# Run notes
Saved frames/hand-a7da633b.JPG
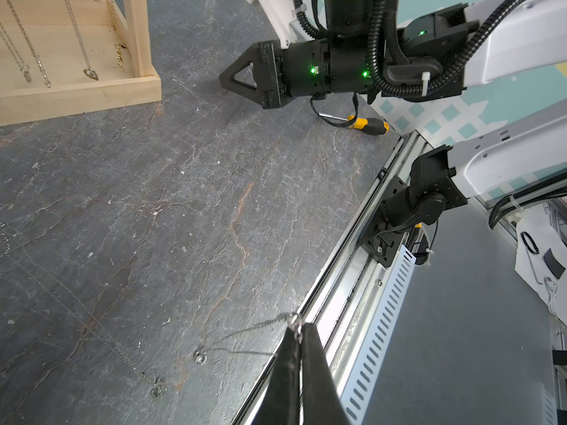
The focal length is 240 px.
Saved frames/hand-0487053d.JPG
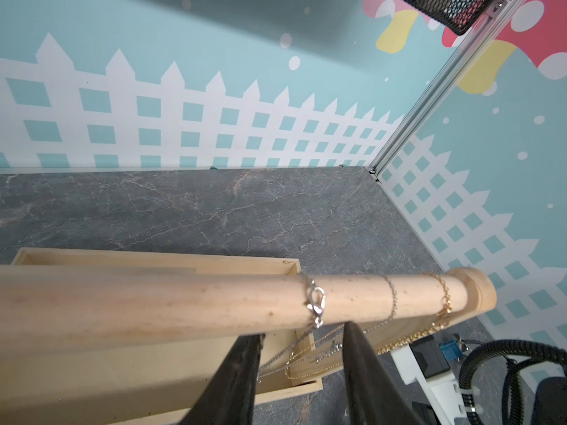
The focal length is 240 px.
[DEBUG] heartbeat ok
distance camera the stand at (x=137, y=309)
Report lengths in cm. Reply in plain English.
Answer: Relative to the camera, the stand at (x=137, y=309) sits at a depth of 6.6 centimetres.
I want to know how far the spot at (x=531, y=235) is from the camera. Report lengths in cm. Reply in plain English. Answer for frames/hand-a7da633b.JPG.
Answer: The depth of the spot at (x=531, y=235) is 64.6 centimetres.
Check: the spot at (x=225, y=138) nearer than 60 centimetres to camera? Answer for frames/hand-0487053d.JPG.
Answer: yes
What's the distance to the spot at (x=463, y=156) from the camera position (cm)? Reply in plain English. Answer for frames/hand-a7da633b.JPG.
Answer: Along the camera's viewing axis, the spot at (x=463, y=156) is 31.3 centimetres out.
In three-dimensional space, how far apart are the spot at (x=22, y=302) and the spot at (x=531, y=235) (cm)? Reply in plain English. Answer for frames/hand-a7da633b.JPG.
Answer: Straight-line distance, the spot at (x=22, y=302) to the spot at (x=531, y=235): 103.9 centimetres.
